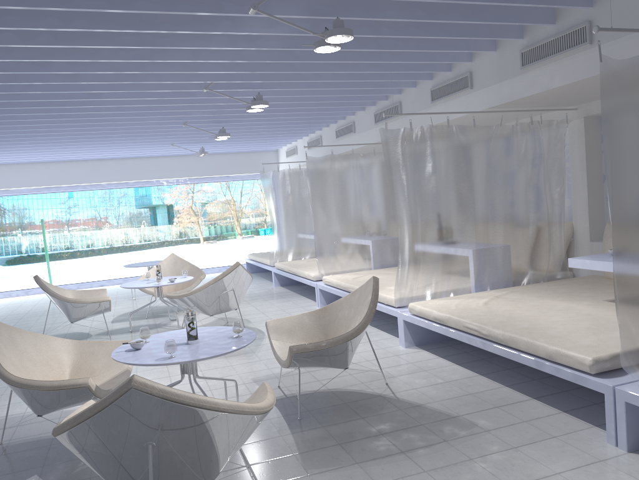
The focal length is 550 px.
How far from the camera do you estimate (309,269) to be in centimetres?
745

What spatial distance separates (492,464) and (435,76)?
4157 millimetres

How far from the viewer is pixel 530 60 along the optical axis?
4.37 metres

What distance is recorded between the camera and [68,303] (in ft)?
19.0

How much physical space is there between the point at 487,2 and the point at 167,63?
254cm

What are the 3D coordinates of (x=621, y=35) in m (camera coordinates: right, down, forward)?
(1.96, -1.33, 3.59)

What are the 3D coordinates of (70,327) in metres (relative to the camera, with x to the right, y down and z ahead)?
(-3.08, 1.08, 6.84)

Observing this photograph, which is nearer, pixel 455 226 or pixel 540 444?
pixel 540 444

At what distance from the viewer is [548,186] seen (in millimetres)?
5266

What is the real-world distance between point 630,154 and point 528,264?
2.71m

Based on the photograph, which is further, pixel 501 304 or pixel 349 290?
pixel 349 290

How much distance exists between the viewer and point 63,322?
23.7 feet

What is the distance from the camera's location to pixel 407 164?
4.66 meters

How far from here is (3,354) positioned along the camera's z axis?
124 inches

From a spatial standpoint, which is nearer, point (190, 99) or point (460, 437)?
point (460, 437)

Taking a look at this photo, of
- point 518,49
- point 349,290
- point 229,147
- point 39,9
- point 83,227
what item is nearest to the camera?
point 39,9

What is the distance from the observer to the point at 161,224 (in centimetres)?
1273

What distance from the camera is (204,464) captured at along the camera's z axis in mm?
2136

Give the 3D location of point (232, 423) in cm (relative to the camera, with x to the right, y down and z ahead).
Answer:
(-33, 69, 208)

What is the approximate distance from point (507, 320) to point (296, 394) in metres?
1.51

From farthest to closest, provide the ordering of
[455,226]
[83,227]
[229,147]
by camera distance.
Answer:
[83,227]
[229,147]
[455,226]

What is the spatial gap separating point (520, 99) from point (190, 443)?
385cm

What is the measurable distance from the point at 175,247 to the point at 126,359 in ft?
33.3
